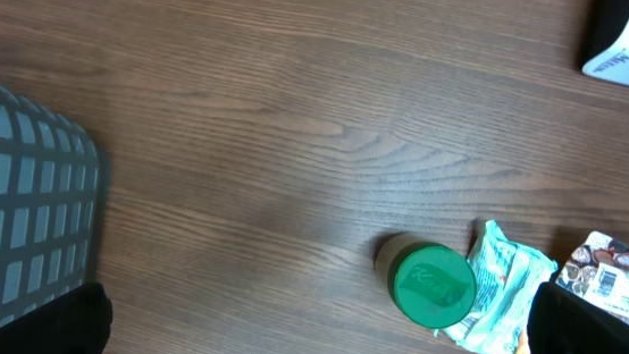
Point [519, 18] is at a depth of 392 mm.
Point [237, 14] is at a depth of 388 mm.
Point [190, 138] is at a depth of 382 mm.
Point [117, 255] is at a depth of 375 mm.
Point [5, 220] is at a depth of 220 mm.
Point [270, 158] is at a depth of 382 mm.
